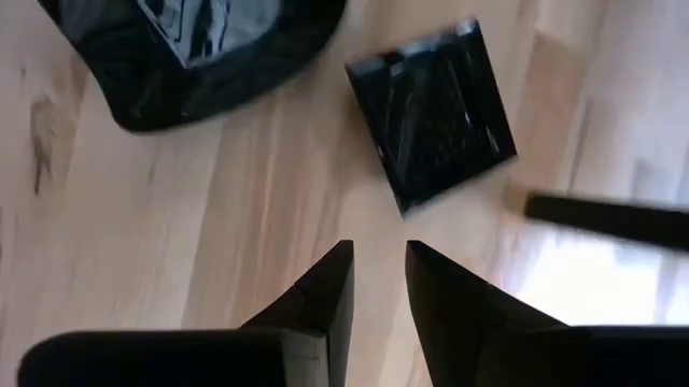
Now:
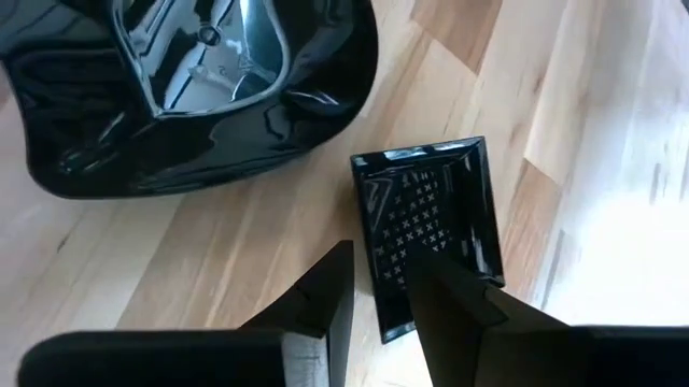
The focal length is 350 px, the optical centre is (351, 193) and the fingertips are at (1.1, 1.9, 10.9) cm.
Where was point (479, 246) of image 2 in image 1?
[492, 136]
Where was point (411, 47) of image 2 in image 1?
out of view
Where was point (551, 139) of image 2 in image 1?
[569, 3]
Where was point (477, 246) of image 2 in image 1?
[490, 136]
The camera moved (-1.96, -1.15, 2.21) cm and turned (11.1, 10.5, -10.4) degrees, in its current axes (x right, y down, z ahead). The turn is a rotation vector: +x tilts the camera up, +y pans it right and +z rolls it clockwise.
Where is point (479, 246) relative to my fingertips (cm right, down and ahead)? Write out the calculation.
Same point in image 1: (492, 136)
Lens distortion: small
Without the rotation = (492, 136) rotated by (-11.1, -10.5, 10.4) degrees = (423, 224)
Shift in x = 423 − 479 = -56 px
Pixels from centre = 423 − 351 = 72 px
Depth = (focal length × move right − pixels from centre × move ahead) ÷ shift = (350 × (-1.96) − 72 × 2.21) ÷ (-56) = (-686 − 159.12) ÷ (-56) = -845.12 ÷ (-56) = 15.1 cm
Right of the camera = (x − centre x) × depth ÷ focal length = (479 − 351) × 15.1 ÷ 350 = 5.5 cm
Down from the camera = (y − centre y) × depth ÷ focal length = (246 − 193) × 15.1 ÷ 350 = 2.3 cm
Offset = (right, down, depth) − fingertips = (5.5, 2.3, 15.1) − (1.1, 1.9, 10.9) = (4.4, 0.4, 4.2) cm
Would the fingertips close on that exact spot? no
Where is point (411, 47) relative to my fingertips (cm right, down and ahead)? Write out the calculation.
Same point in image 1: out of view, so can't triangulate
Estimated depth ≈ 14.2 cm
Right of the camera = (x − centre x) × depth ÷ focal length = (411 − 351) × 14.2 ÷ 350 = 2.4 cm
Down from the camera = (y − centre y) × depth ÷ focal length = (47 − 193) × 14.2 ÷ 350 = -5.9 cm
Offset = (right, down, depth) − fingertips = (2.4, -5.9, 14.2) − (1.1, 1.9, 10.9) = (1.3, -7.8, 3.3) cm
Would the fingertips close on that exact spot? no
